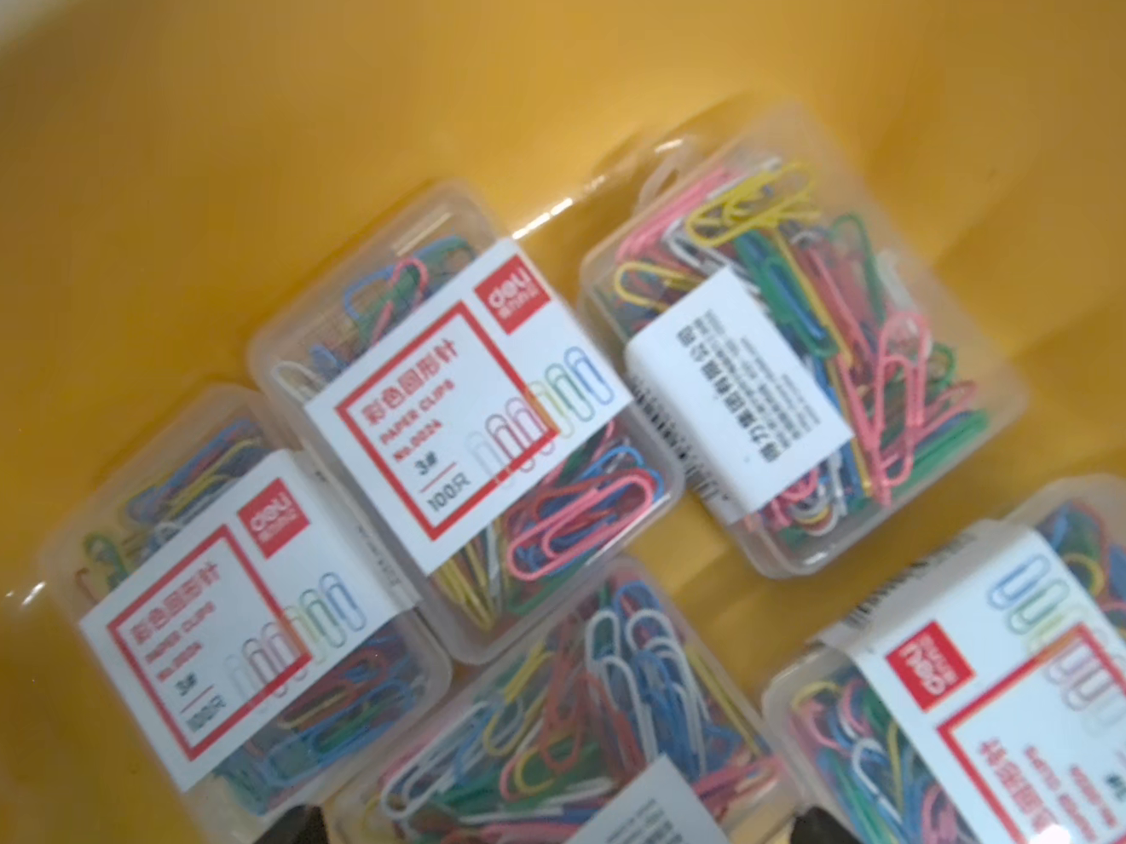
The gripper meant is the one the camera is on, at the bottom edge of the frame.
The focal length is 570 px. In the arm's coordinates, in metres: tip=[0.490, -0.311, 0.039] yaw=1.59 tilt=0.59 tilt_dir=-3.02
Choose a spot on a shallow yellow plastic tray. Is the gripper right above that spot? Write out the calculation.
Shallow yellow plastic tray: pixel (31, 238)
Where the gripper would land: (559, 826)
Error right in the picture: about -0.069 m
Error up in the picture: about 0.081 m
Picture right, in the arm's axes = (cos(yaw), sin(yaw)) = (cos(1.59), sin(1.59)) = (-0.019, 1.000)
Picture up, in the arm's axes = (-sin(yaw), cos(yaw)) = (-1.000, -0.019)
Move = error right * picture right + error up * picture up = -0.069 * (-0.019, 1.000) + 0.081 * (-1.000, -0.019) = (-0.080, -0.071) m
Target = tip + move = (0.490, -0.311) + (-0.080, -0.071) = (0.410, -0.382) m
Distance to move = sqrt((-0.080)^2 + (-0.071)^2) = 0.107 m
Lined up (within 0.02 m)? 0.107 >= 0.02, so no
